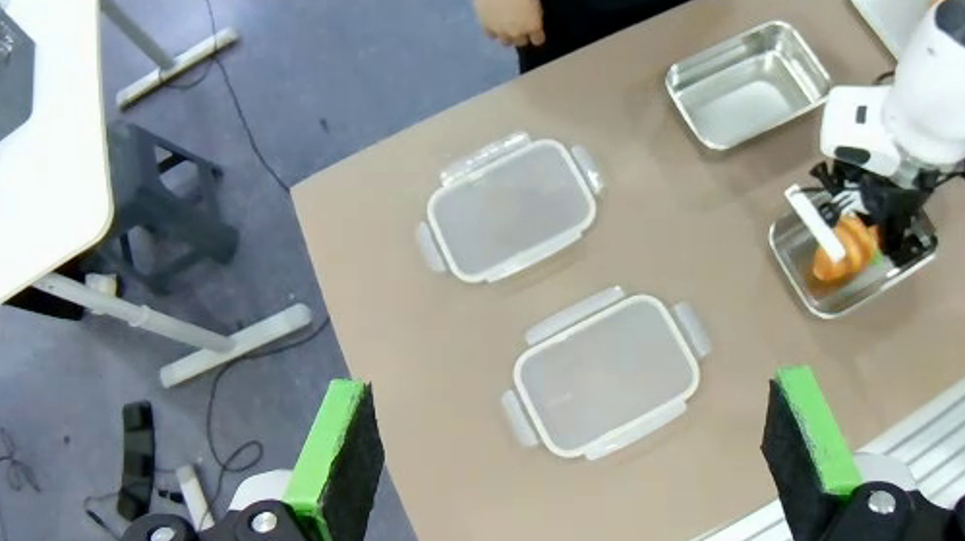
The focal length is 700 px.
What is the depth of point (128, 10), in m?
2.199
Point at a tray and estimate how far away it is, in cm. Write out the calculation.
Pixel: (760, 80)
Edge pixels: (683, 115), (814, 54)
Size in the image = sqrt((814 - 683)^2 + (115 - 54)^2) = 145 px
Real size ≈ 18.4 cm
Distance = focal length * real size / size in the image = 700 * 18.4 / 145 = 88.8 cm
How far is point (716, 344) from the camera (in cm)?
76.2
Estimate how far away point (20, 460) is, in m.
1.621
